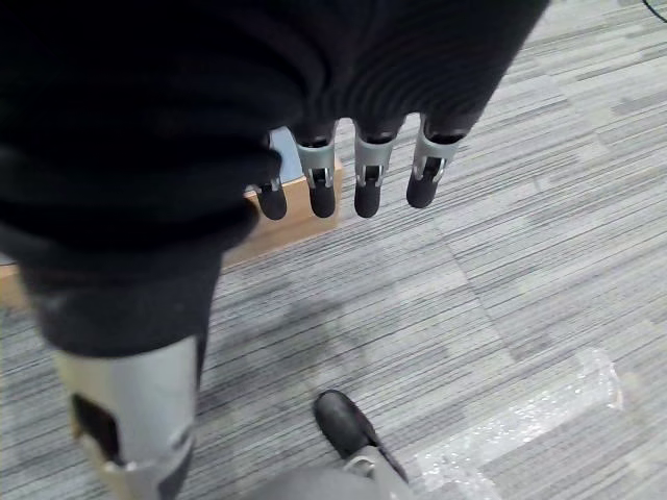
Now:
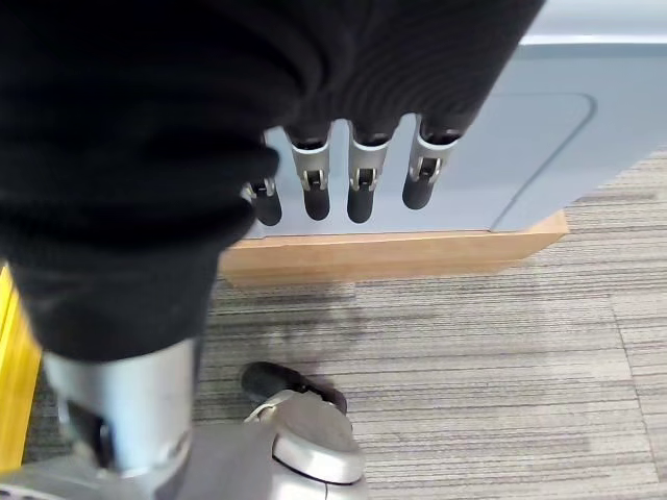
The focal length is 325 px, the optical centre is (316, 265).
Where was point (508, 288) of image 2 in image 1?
[347, 238]
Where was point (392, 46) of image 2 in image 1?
on the gripper
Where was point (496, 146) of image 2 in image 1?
hidden
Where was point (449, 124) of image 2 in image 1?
on the gripper
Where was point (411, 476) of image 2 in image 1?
[297, 441]
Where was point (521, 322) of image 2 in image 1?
[366, 264]
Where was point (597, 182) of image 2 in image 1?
hidden
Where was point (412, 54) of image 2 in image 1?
on the gripper
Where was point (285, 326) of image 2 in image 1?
hidden
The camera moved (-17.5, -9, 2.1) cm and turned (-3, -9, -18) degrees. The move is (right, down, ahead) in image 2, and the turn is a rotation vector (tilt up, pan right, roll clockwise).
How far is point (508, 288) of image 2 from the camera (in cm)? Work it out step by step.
Same point in image 1: (347, 238)
Lens distortion: small
Without the rotation = (347, 238) rotated by (3, 9, 18) degrees = (409, 239)
Disparity in x = 409 - 508 = -99 px
Pixels from centre = 409 - 316 = 93 px
Depth = (focal length * move right - pixels from centre * move ahead) / disparity = (325 * (-17.5) - 93 * 2.1) / (-99) = (-5687.5 - 195.3) / (-99) = -5882.8 / (-99) = 59.4 cm
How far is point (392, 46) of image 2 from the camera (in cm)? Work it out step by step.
Same point in image 1: it moves with the camera, so can't triangulate
Depth: about 6.5 cm
